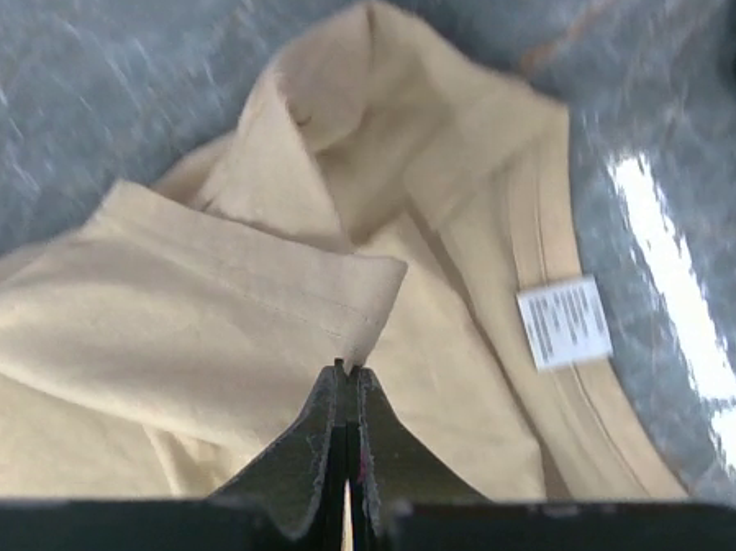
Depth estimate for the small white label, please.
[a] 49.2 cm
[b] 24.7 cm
[b] 24.7 cm
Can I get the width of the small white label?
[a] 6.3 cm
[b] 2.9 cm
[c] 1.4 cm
[b] 2.9 cm
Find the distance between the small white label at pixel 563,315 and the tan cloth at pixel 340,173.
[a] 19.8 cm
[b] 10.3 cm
[b] 10.3 cm
